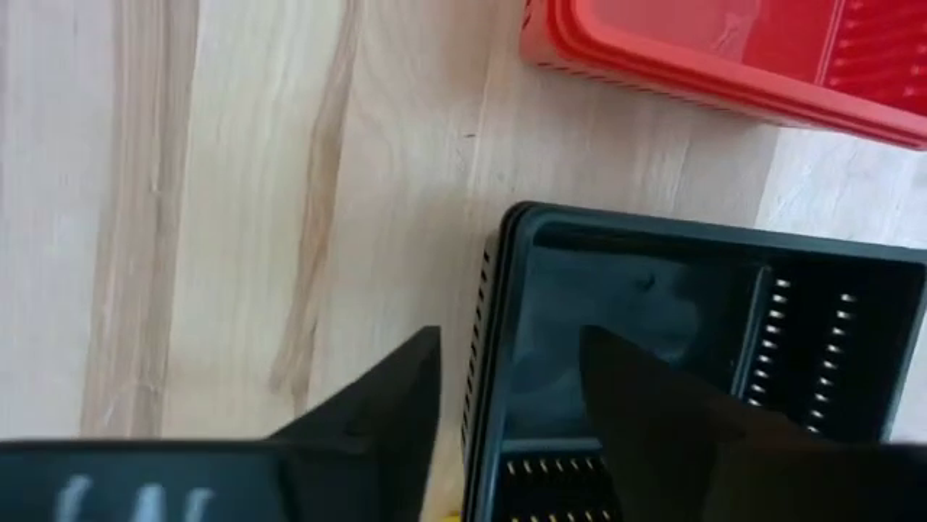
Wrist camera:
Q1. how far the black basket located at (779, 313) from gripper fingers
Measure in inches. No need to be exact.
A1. 6 inches from the fingertips.

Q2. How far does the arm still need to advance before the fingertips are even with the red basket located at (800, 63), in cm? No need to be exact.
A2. Approximately 11 centimeters.

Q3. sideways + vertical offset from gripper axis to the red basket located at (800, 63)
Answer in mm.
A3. Move the gripper 123 millimeters right and 66 millimeters up.

